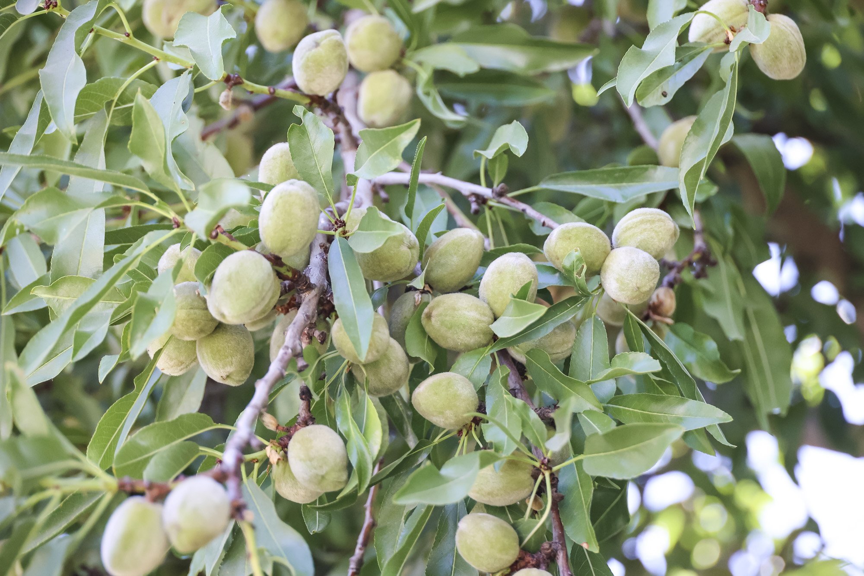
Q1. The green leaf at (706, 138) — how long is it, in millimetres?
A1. ~77 millimetres

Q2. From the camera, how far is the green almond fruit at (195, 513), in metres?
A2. ~0.36 metres

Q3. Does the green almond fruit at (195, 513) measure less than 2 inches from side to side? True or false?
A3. True

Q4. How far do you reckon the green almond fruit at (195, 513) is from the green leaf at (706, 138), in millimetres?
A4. ~297 millimetres

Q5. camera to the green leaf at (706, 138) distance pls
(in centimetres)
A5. ~49 centimetres

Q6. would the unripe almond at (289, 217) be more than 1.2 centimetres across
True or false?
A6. True

